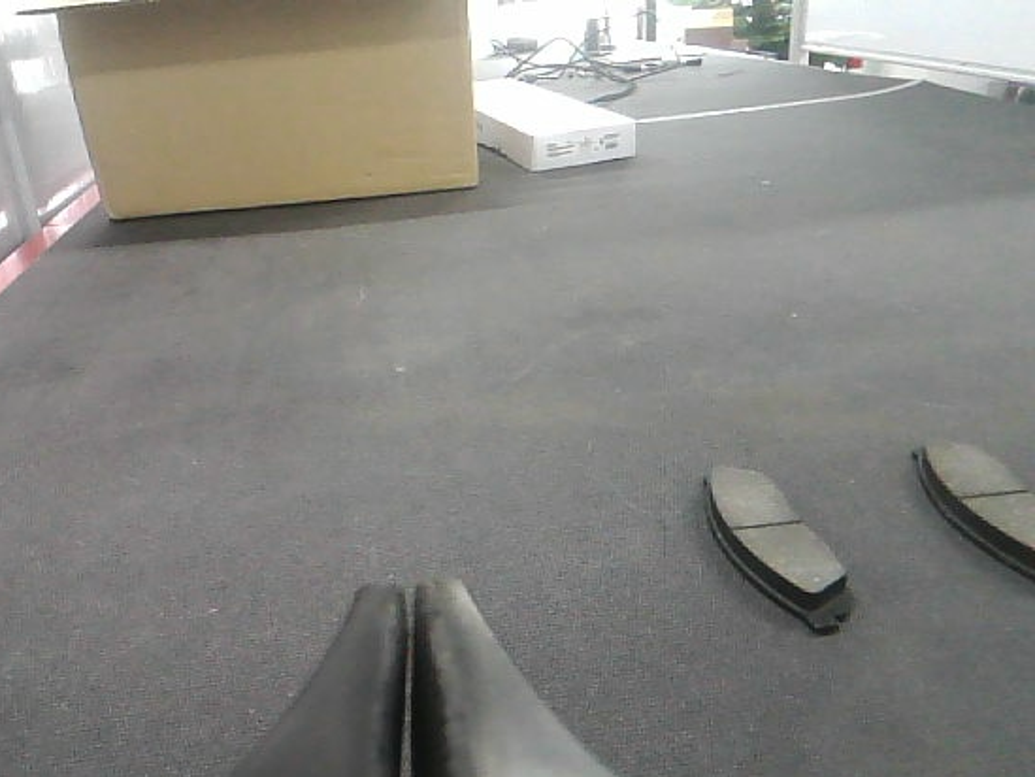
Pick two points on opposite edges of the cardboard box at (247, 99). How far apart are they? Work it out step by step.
Actual size: about 45.0 cm
Opposite edges: (80, 109), (469, 86)
Size in the image = sqrt((469 - 80)^2 + (109 - 86)^2) = 390 px
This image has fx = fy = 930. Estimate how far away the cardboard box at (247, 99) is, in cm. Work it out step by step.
Depth = focal length * actual size / size in the image = 930 * 45.0 / 390 = 107.3 cm
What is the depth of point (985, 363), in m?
0.56
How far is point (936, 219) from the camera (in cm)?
83.0
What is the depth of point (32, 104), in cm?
126.1
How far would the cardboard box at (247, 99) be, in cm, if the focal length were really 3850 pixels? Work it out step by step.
Depth = focal length * actual size / size in the image = 3850 * 45.0 / 390 = 444.2 cm
